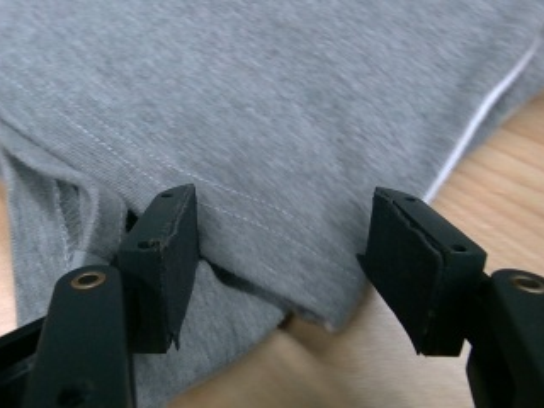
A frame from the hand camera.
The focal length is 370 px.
Prompt: How far from the camera would you say the point at [293, 267] is in metres?
Response: about 0.092 m

Prompt: Let me know how far beyond the point at [56, 164] the point at [497, 38] sits along the viewing direction. Give it in metres.
Response: about 0.043 m

Prompt: Depth to the point at [532, 84], please. Give it in metres.
Response: about 0.138 m

Prompt: Order the point at [464, 255] and the point at [371, 390] by distance to the camera: which is closest?
Response: the point at [464, 255]

Prompt: What's the range from the camera to the point at [226, 62] in metres?
Response: about 0.118 m

Prompt: How long would a straight line from the point at [371, 390] to the point at [532, 84] be in metres?
Response: about 0.122 m

Prompt: I'd like to know the distance between the point at [497, 38] and the point at [464, 255]. Give it in metres.
Response: about 0.110 m

